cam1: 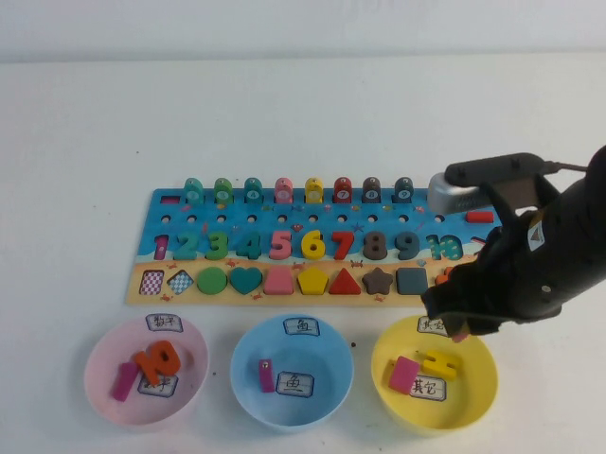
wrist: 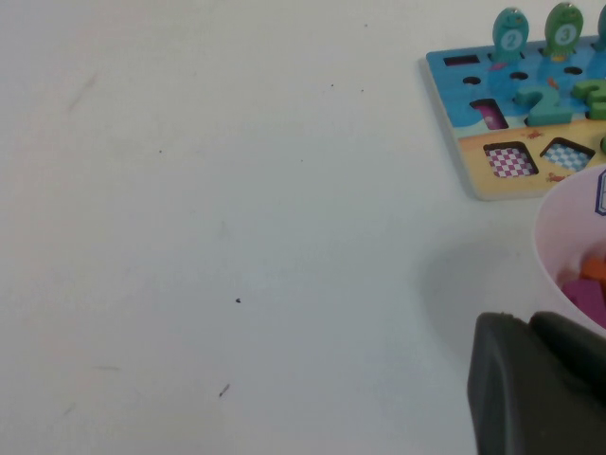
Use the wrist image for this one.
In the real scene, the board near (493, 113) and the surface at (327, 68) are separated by 16 cm, point to point.
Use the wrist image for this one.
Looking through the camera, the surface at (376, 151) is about 43 cm away.
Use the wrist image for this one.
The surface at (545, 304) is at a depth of 28 cm.
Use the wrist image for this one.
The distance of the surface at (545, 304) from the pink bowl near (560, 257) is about 4 cm.
